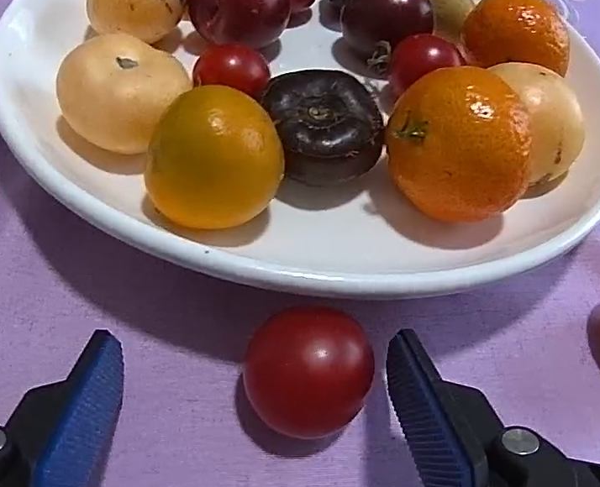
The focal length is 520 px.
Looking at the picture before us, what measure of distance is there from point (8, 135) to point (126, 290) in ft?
0.184

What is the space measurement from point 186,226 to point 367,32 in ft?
0.379

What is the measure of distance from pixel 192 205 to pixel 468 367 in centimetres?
9.0

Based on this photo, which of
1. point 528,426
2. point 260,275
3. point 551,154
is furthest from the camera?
point 551,154

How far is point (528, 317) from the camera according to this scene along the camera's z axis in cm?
15.5

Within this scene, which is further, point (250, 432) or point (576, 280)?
point (576, 280)

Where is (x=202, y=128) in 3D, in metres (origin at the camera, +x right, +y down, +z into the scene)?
(-0.024, -0.028, 0.124)

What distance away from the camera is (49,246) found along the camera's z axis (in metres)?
0.148

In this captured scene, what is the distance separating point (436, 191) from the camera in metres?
0.143

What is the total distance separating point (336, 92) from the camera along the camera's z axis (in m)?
0.160

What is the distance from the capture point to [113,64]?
0.478 ft

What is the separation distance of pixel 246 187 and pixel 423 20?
119 mm

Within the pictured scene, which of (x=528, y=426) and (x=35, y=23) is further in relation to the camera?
(x=35, y=23)

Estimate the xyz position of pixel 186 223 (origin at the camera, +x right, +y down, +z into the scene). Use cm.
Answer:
(-3.0, -0.5, 13.5)

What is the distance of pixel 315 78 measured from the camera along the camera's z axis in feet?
0.533

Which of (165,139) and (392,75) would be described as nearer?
(165,139)

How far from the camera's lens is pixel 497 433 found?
0.077 metres

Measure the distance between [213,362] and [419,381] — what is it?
0.197 feet

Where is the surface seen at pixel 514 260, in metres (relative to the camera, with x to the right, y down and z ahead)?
(0.053, 0.005, 0.120)

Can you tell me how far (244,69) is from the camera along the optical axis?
6.48 inches

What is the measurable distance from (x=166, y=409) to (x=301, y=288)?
0.160 ft

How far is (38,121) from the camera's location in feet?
0.476

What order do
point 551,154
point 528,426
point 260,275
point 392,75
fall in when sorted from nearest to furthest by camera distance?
1. point 260,275
2. point 528,426
3. point 551,154
4. point 392,75
